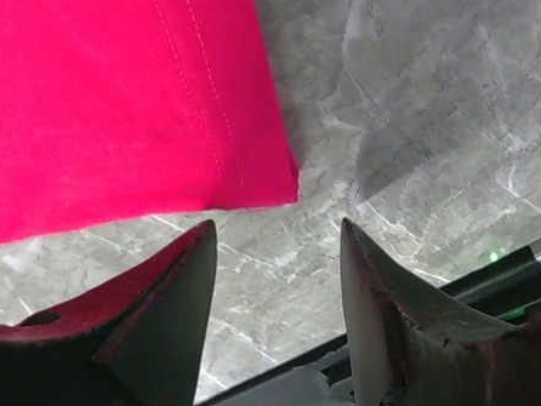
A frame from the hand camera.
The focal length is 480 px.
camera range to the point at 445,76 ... 4.7 inches.
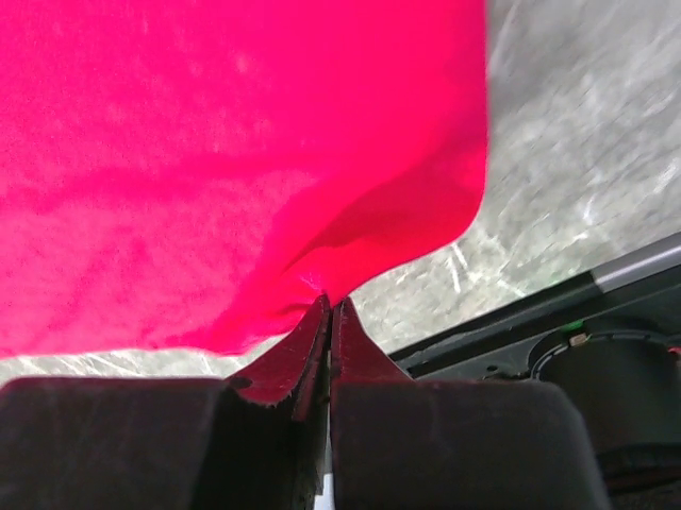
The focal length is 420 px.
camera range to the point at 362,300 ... 8.7 inches.
